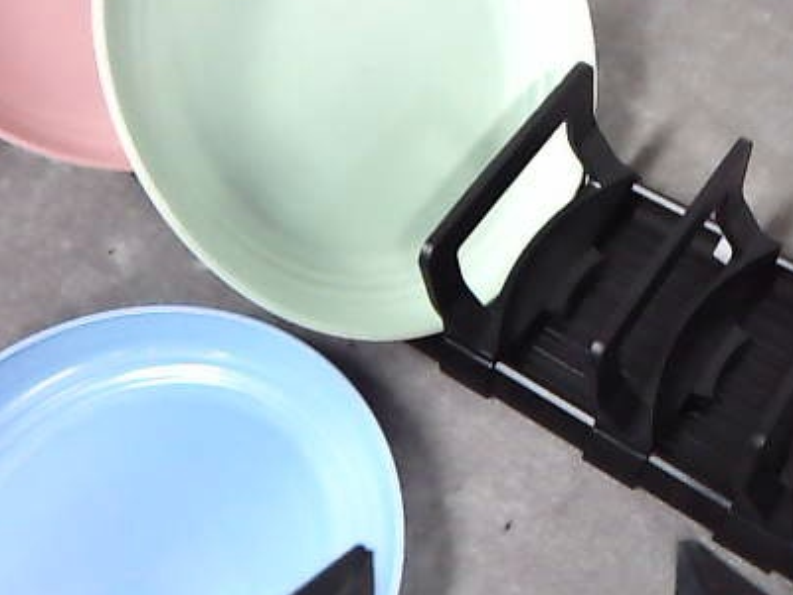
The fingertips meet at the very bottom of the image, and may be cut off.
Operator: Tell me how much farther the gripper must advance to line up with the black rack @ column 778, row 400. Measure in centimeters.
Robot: 14.4 cm
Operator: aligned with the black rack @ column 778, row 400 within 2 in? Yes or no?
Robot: No
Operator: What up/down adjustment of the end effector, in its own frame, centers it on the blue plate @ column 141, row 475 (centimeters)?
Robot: Down by 9.4 cm
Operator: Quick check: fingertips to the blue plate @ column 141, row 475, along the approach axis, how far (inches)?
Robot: 7.9 in
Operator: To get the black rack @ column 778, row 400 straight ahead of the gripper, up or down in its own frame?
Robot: Down
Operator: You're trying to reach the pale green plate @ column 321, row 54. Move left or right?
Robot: Left
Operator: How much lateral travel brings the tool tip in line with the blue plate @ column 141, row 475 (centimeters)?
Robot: Left by 14.6 cm
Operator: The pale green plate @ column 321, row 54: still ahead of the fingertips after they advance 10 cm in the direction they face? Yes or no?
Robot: Yes
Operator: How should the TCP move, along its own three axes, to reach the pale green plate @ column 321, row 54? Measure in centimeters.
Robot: Left by 7.3 cm, then up by 5.8 cm, then forward by 23.9 cm
